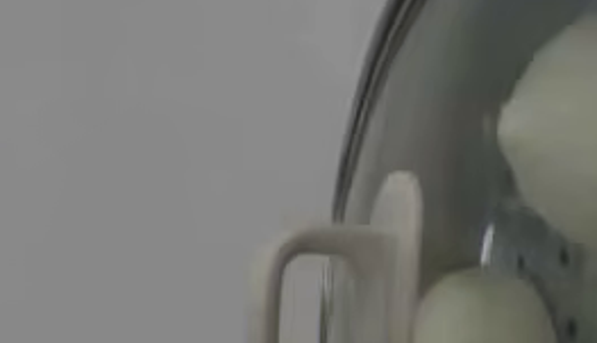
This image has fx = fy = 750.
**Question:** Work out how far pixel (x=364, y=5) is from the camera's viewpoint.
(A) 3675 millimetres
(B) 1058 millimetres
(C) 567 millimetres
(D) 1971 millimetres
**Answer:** (C) 567 millimetres

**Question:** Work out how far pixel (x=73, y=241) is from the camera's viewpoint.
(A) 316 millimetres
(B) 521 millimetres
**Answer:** (B) 521 millimetres

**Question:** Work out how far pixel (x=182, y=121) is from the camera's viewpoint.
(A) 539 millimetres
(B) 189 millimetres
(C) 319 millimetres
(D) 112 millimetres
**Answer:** (A) 539 millimetres

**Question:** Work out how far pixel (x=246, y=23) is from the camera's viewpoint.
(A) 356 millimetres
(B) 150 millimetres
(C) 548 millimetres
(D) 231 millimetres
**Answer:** (C) 548 millimetres

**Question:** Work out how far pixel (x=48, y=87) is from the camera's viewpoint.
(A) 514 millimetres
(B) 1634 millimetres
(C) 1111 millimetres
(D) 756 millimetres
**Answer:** (A) 514 millimetres

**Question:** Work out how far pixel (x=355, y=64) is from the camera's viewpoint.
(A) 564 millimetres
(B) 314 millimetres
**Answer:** (A) 564 millimetres

